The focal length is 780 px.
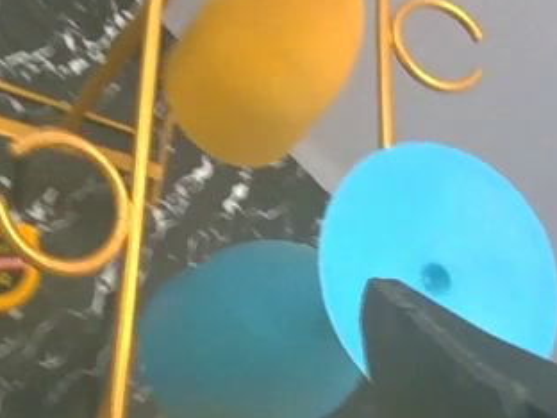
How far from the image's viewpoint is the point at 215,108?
371mm

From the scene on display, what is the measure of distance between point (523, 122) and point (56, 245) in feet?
1.06

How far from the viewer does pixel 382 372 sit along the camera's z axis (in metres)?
0.14

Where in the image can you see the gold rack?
(149, 102)

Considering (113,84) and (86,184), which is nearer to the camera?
(86,184)

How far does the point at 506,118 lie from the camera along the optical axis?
540 millimetres

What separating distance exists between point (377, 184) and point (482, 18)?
0.32 m

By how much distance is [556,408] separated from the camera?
86 millimetres

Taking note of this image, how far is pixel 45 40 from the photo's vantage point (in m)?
0.56

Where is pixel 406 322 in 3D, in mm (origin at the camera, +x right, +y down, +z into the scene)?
(19, 18, 124)

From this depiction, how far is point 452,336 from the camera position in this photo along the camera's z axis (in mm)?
111

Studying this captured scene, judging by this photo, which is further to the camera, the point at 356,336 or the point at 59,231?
the point at 59,231

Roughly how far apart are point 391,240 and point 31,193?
0.37 metres

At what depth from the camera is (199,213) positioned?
0.58 meters

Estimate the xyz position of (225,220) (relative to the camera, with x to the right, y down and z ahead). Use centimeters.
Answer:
(-4.2, 0.9, 59.7)

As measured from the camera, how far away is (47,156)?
53.0 cm

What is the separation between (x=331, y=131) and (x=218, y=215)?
0.11m
